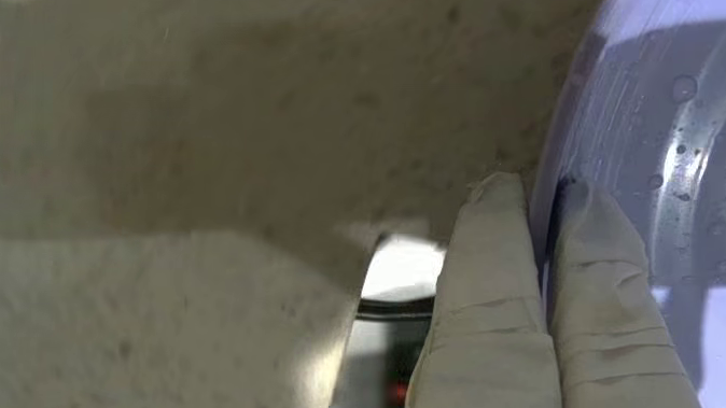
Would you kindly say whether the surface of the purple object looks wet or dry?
Wet, with droplets

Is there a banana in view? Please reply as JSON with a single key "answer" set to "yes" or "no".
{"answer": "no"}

Has the speckled white counter at (155, 177) got more than 20 centimeters of space between it and the camera?
yes

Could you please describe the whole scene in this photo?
Two pale, fabric-like gripper fingers reach in from the bottom of the view, pinching the edge of a shiny purple object with droplets on it. Behind them is a speckled, light-coloured surface partly covered by shadow. A shiny, reflective object with a dark band is partly visible beside the fingers.

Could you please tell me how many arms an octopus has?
An octopus has eight arms.

